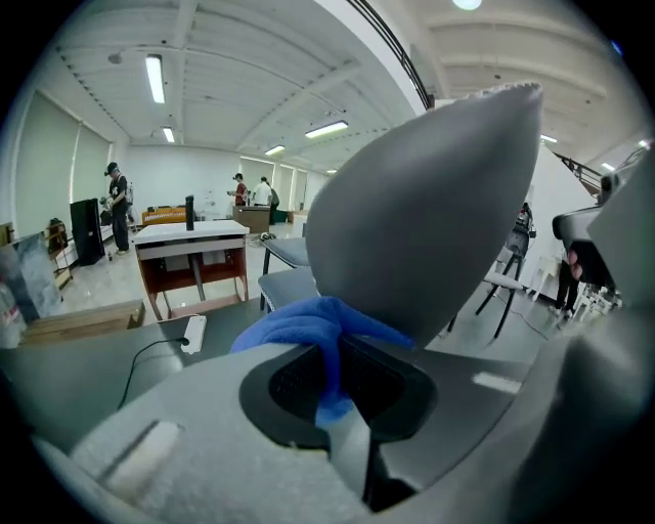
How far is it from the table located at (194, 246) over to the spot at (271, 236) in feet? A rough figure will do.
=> About 8 ft
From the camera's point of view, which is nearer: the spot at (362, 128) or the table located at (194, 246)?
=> The table located at (194, 246)
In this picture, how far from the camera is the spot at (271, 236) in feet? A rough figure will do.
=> About 10 ft
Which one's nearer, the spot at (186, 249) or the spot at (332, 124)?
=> The spot at (186, 249)
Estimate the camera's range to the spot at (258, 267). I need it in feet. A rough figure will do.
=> About 7 ft
